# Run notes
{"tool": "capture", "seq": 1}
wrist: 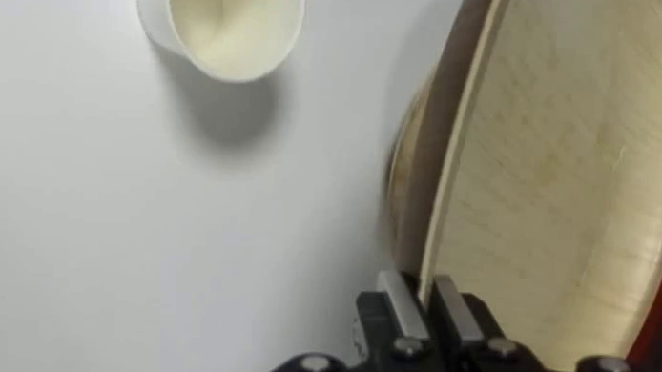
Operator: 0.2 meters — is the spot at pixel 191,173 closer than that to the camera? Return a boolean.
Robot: False
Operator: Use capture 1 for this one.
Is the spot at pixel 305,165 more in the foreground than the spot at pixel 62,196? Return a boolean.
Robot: False
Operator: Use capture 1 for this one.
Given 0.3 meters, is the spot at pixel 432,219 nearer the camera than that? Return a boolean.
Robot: True
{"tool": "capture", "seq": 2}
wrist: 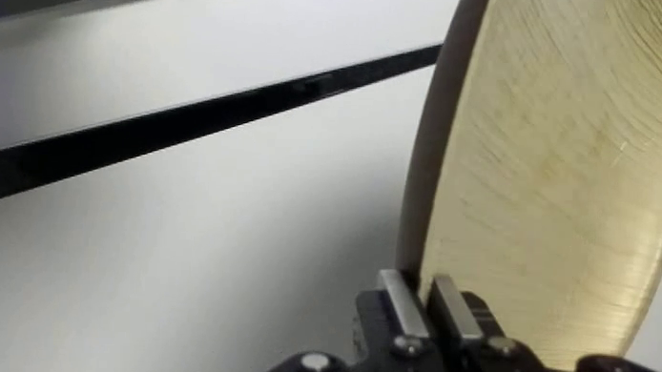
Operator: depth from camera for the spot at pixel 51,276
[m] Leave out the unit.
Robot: 0.454
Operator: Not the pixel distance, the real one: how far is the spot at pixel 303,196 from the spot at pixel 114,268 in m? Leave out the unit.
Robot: 0.148
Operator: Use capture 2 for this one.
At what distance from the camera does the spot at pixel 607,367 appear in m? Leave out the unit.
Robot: 0.123
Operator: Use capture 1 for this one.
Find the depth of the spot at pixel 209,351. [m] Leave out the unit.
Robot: 0.475
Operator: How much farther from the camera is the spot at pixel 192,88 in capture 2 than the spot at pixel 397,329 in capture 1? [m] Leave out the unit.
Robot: 0.312
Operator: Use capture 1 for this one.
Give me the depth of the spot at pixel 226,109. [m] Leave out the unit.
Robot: 0.444
